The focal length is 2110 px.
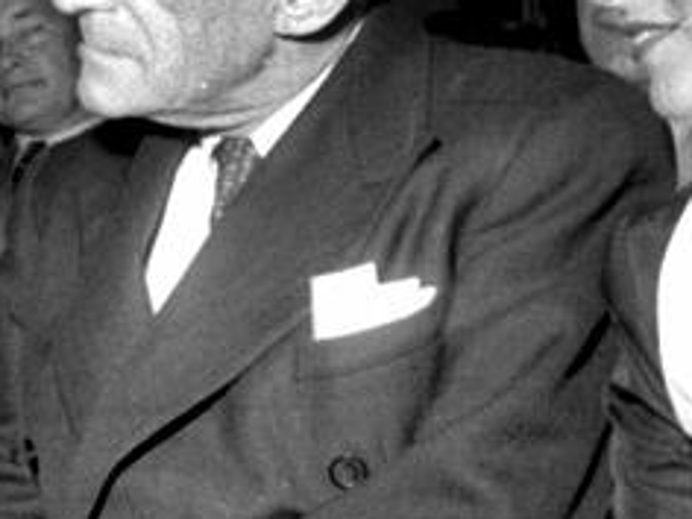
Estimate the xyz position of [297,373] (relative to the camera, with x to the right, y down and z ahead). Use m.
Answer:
(-0.05, 0.12, 2.24)

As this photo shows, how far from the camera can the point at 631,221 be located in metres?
2.04

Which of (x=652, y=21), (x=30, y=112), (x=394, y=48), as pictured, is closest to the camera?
(x=652, y=21)

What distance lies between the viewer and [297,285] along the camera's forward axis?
224 centimetres

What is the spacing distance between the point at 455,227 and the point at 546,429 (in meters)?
0.24

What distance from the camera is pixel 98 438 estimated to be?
2.28m

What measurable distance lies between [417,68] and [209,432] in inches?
18.9

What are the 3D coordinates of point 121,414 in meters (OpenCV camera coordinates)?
(-0.24, 0.17, 2.27)

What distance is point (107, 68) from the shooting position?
2.36 meters

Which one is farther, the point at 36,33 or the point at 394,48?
the point at 36,33

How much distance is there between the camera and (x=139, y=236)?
2.42m

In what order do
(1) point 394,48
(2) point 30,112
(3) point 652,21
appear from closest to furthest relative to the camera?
1. (3) point 652,21
2. (1) point 394,48
3. (2) point 30,112

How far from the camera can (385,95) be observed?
7.76 feet

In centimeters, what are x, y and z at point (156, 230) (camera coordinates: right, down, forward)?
(-22, -3, 245)

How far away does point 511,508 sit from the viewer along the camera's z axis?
2.14 meters

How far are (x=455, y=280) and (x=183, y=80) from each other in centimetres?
38

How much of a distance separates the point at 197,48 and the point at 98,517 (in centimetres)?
53

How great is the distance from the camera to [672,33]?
1.94m

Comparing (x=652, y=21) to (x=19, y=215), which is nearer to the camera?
(x=652, y=21)

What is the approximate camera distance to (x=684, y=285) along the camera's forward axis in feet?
6.22

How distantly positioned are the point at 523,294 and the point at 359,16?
1.40 feet

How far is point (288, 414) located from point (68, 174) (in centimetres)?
51

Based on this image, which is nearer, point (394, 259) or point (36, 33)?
point (394, 259)
